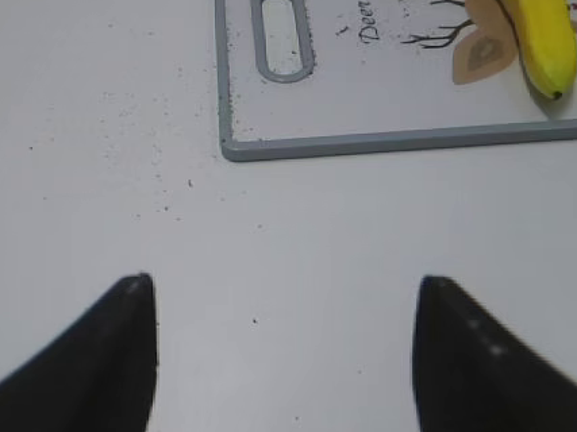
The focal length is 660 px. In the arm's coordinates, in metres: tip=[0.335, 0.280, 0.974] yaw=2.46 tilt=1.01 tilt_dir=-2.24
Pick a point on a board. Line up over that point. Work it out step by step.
Board: at (379, 103)
Spot straight below the gripper: below the picture
Offset right in the picture ≈ 0.062 m
Offset up in the picture ≈ 0.249 m
Picture right, in the arm's axes = (cos(yaw), sin(yaw)) = (cos(2.46), sin(2.46)) = (-0.777, 0.630)
Picture up, in the arm's axes = (-sin(yaw), cos(yaw)) = (-0.630, -0.777)
Move = offset right * picture right + offset up * picture up = 0.062 * (-0.777, 0.630) + 0.249 * (-0.630, -0.777) = (-0.205, -0.154) m
Target = tip + move = (0.335, 0.280) + (-0.205, -0.154) = (0.130, 0.126) m
Distance to move = sqrt((-0.205)^2 + (-0.154)^2) = 0.256 m
Already lined up (within 0.02 m)? 0.256 >= 0.02, so no
